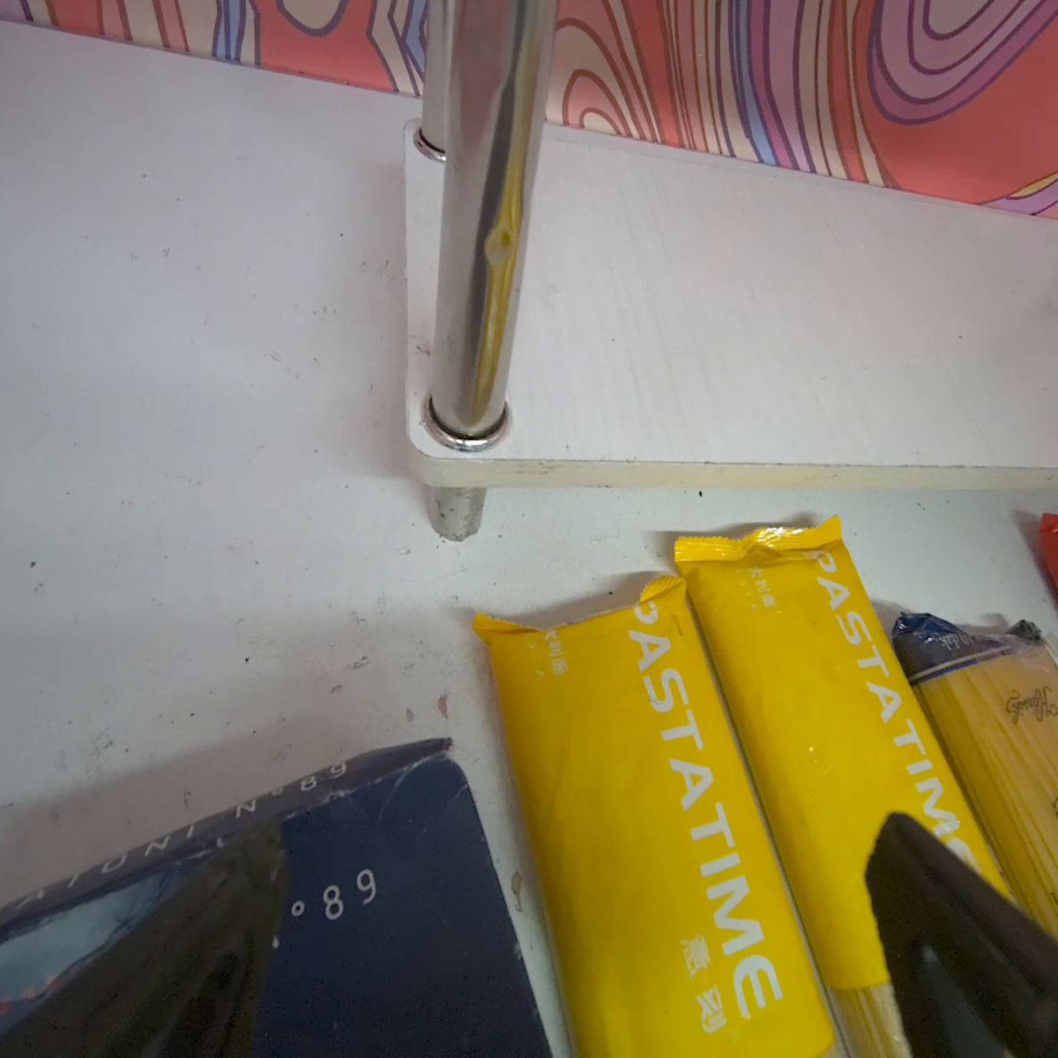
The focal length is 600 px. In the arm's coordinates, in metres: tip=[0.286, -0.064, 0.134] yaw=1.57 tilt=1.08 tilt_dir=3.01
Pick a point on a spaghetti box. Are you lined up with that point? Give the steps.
Spaghetti box: pixel (394, 972)
Going straight down, the gripper lands at: (506, 895)
Gap right in the picture ≈ -0.024 m
Gap up in the picture ≈ -0.014 m
Picture right, in the arm's axes = (cos(yaw), sin(yaw)) = (cos(1.57), sin(1.57)) = (0.001, 1.000)
Picture up, in the arm's axes = (-sin(yaw), cos(yaw)) = (-1.000, 0.001)
Move = gap right × picture right + gap up × picture up = -0.024 × (0.001, 1.000) + (-0.014) × (-1.000, 0.001) = (0.014, -0.024) m
New position = tip + move = (0.286, -0.064) + (0.014, -0.024) = (0.300, -0.088) m
Length of the move = √(0.014² + (-0.024)²) = 0.028 m
Lined up (within 0.02 m)? 0.028 ≥ 0.02, so no
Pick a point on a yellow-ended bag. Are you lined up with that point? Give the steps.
Yellow-ended bag: pixel (682, 957)
Going straight down, the gripper lands at: (506, 895)
Gap right in the picture ≈ 0.060 m
Gap up in the picture ≈ -0.012 m
Picture right, in the arm's axes = (cos(yaw), sin(yaw)) = (cos(1.57), sin(1.57)) = (0.001, 1.000)
Picture up, in the arm's axes = (-sin(yaw), cos(yaw)) = (-1.000, 0.001)
Move = gap right × picture right + gap up × picture up = 0.060 × (0.001, 1.000) + (-0.012) × (-1.000, 0.001) = (0.012, 0.060) m
New position = tip + move = (0.286, -0.064) + (0.012, 0.060) = (0.298, -0.004) m
Length of the move = √(0.012² + 0.060²) = 0.061 m
Lined up (within 0.02 m)? 0.061 ≥ 0.02, so no
